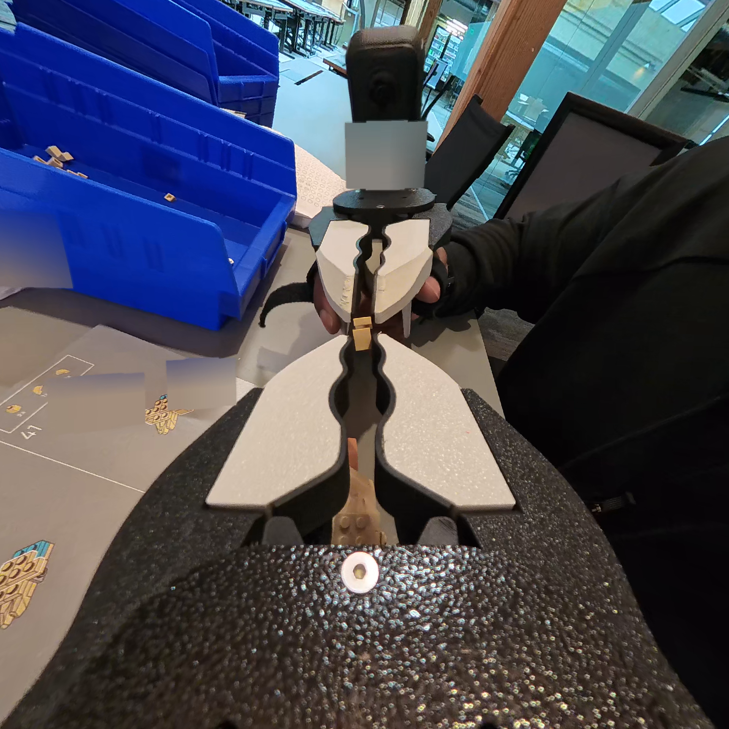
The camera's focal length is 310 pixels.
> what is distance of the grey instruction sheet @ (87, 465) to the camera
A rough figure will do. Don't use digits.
seventeen centimetres
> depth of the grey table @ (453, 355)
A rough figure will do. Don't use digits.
thirty-six centimetres
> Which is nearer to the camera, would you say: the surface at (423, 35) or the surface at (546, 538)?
the surface at (546, 538)
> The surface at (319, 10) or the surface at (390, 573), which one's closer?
the surface at (390, 573)
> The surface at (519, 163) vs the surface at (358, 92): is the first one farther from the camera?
yes
